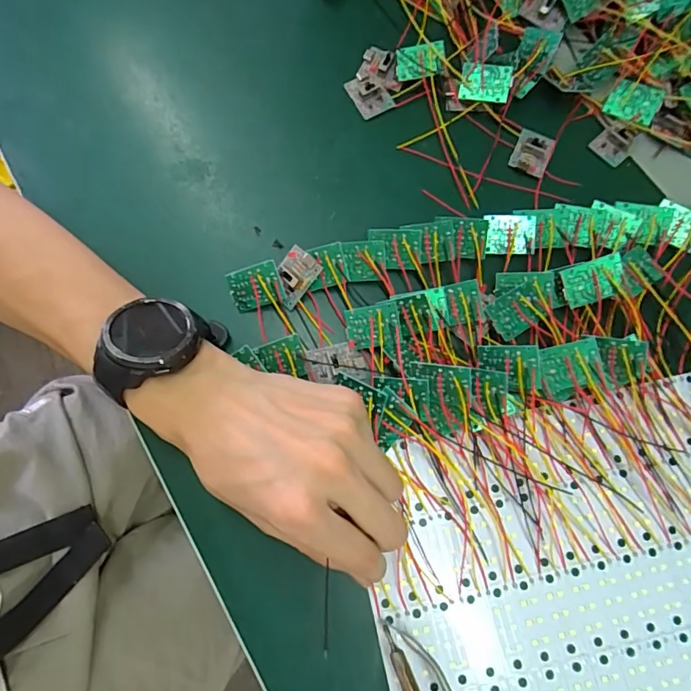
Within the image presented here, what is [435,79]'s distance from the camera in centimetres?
35.4

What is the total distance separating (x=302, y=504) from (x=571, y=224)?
25.8 cm

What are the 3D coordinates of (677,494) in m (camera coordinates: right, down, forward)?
(0.202, 0.091, 0.283)

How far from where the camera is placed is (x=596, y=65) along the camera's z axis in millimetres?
358

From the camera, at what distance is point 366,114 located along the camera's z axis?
35.1cm

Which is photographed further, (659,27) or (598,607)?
(659,27)

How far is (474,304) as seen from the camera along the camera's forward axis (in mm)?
294

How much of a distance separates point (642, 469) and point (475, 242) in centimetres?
17.6

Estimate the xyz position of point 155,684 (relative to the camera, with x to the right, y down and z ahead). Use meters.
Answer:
(-0.150, 0.269, 0.369)

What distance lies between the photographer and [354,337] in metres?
0.299

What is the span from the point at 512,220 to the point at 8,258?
0.307 metres

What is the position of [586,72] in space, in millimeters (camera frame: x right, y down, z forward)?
(185, -210, 357)

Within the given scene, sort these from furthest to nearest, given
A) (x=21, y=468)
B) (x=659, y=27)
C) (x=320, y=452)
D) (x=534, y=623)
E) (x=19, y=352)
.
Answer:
(x=19, y=352)
(x=21, y=468)
(x=659, y=27)
(x=534, y=623)
(x=320, y=452)

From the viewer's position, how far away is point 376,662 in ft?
0.837

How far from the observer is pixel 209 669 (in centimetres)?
40.4

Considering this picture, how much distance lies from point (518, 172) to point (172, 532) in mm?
420

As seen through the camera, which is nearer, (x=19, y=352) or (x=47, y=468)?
(x=47, y=468)

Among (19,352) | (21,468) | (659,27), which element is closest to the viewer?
(659,27)

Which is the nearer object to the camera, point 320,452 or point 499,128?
point 320,452

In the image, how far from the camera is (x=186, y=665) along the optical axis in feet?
1.262

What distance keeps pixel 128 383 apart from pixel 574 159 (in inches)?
13.63

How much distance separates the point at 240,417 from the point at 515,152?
275mm

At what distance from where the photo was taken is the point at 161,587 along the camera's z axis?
385 millimetres
